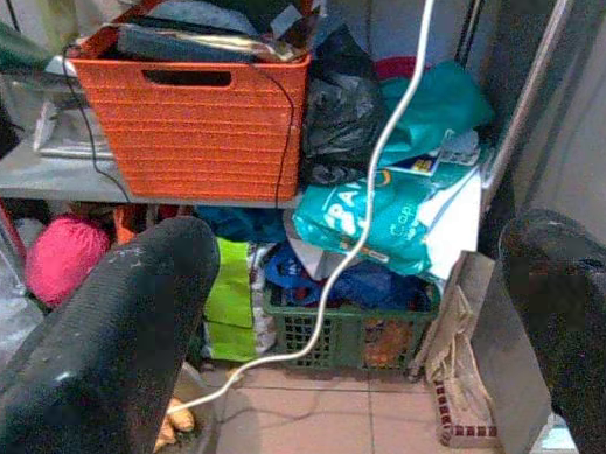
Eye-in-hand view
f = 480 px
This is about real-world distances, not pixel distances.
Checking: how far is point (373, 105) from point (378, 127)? 34 mm
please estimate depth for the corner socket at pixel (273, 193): No corner socket in view, so I can't say.
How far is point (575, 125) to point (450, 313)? 396 mm
